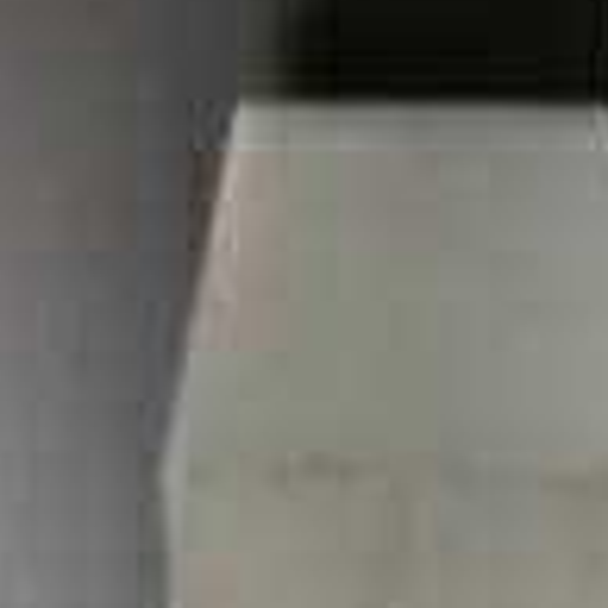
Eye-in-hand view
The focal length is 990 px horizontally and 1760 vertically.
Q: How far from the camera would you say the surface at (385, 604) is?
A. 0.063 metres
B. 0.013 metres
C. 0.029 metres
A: A
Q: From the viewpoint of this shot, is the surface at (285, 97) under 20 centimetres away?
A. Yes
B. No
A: A
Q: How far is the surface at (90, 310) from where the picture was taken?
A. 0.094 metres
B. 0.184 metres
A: A
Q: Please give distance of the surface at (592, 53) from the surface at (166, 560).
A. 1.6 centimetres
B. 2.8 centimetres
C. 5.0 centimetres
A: C
